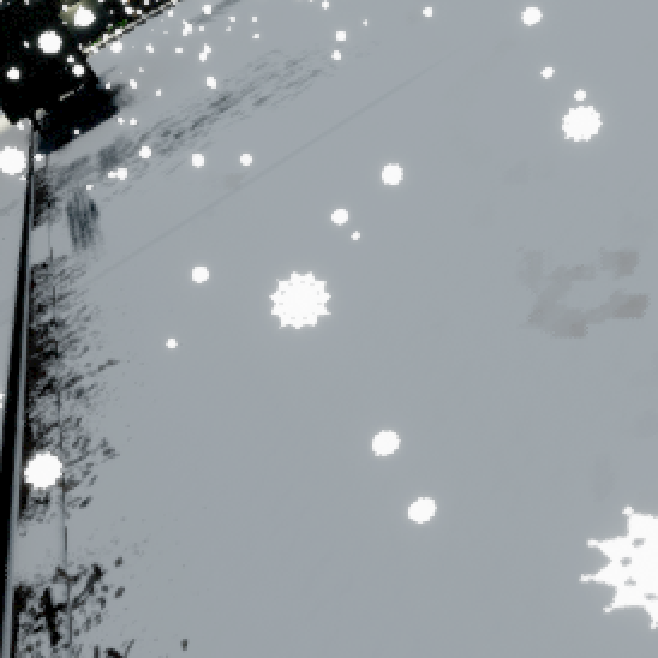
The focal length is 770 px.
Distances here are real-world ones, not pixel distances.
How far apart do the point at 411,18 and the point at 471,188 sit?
26.1 ft

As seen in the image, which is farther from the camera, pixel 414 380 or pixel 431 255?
pixel 431 255

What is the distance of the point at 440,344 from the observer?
500 centimetres

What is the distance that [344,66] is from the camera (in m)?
12.7

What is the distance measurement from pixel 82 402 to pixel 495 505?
427 centimetres

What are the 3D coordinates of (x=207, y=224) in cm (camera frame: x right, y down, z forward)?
(-150, -131, 922)

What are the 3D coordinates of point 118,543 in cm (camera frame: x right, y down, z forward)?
(-133, 131, 491)

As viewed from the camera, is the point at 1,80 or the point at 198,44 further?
the point at 198,44

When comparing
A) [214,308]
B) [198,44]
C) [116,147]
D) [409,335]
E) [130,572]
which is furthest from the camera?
[198,44]

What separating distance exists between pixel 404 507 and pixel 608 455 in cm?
102

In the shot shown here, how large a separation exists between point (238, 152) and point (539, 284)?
7289mm

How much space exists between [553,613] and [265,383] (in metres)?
2.87

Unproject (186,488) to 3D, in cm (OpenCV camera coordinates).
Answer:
(-93, 100, 504)

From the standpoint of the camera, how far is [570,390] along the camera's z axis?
4.13 metres

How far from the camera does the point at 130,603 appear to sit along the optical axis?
4.41m

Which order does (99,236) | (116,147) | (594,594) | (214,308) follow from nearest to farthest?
(594,594) < (214,308) < (99,236) < (116,147)

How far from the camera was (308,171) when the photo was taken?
9.07m

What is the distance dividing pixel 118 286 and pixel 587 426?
6332 millimetres

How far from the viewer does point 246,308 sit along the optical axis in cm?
680

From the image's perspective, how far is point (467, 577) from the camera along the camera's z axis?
3548 mm

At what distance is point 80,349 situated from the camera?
25.9 ft

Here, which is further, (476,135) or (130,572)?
(476,135)

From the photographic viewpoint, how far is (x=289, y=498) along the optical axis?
177 inches
